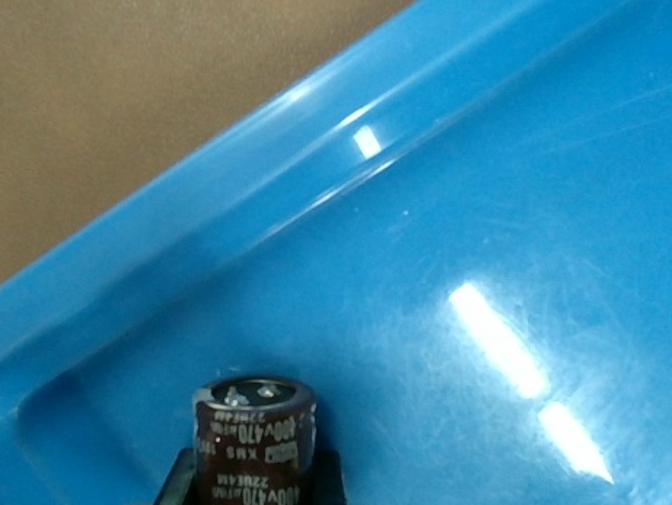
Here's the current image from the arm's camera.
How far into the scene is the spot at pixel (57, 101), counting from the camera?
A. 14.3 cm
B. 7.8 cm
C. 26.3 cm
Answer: A
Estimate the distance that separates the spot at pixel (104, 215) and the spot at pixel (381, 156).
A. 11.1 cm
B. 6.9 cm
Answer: B
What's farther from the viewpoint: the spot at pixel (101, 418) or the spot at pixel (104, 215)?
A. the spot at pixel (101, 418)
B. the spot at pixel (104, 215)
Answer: A
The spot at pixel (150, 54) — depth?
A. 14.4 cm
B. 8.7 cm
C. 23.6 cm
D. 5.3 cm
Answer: A
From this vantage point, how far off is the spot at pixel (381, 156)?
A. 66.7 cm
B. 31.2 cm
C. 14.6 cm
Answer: C
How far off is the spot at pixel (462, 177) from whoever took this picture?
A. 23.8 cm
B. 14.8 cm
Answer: B
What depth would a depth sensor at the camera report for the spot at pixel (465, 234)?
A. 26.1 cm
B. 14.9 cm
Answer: B
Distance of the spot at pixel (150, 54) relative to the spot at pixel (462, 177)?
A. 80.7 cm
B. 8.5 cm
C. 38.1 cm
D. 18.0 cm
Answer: B
